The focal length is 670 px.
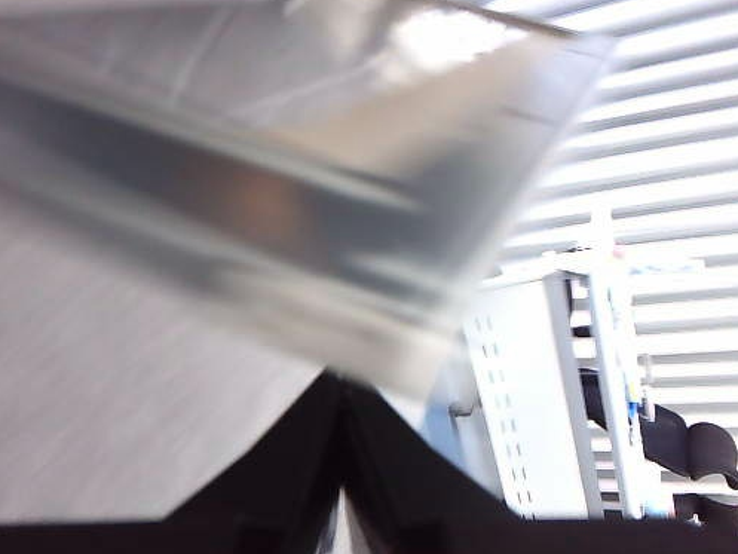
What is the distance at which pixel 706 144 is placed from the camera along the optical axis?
1495mm

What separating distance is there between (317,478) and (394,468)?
11 millimetres

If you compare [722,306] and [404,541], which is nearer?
[404,541]

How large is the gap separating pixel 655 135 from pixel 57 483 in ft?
5.032

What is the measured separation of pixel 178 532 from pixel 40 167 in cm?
19.8

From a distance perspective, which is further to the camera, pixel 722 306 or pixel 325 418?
pixel 722 306

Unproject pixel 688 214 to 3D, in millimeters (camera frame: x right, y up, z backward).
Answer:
(725, 143, -1572)

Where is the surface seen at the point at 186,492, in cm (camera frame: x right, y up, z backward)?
(-7.6, -9.0, -28.3)

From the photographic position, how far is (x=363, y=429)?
10.3 centimetres

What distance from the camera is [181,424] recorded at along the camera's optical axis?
283 millimetres

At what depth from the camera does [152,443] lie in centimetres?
26.6

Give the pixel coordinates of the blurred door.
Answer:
[300, 118]

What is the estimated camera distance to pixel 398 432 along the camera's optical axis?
10.2 cm

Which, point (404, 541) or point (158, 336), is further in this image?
point (158, 336)

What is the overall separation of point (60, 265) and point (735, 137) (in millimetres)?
1560

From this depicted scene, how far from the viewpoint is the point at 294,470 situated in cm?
9.1

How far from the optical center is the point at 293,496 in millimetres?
84

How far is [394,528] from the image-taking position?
0.076 m
